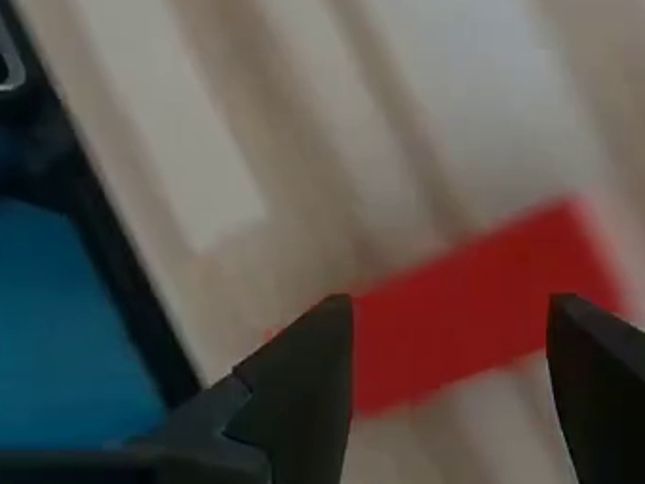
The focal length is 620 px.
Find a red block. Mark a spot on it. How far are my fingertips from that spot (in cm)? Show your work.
Where the fingertips would meet: at (447, 323), depth: about 10.9 cm
Red block: at (451, 319), depth: about 14.6 cm
Ahead = object depth - fingertip depth = 14.6 - 10.9 = 3.7 cm
Right of the fingertips: about 0.5 cm
Down from the fingertips: about 0.5 cm
Total distance = sqrt(ahead^2 + right^2 + down^2) = sqrt(3.7^2 + 0.5^2 + 0.5^2) = 3.8 cm
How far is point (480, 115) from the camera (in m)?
0.142
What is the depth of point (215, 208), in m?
0.181
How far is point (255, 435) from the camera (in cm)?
6.1
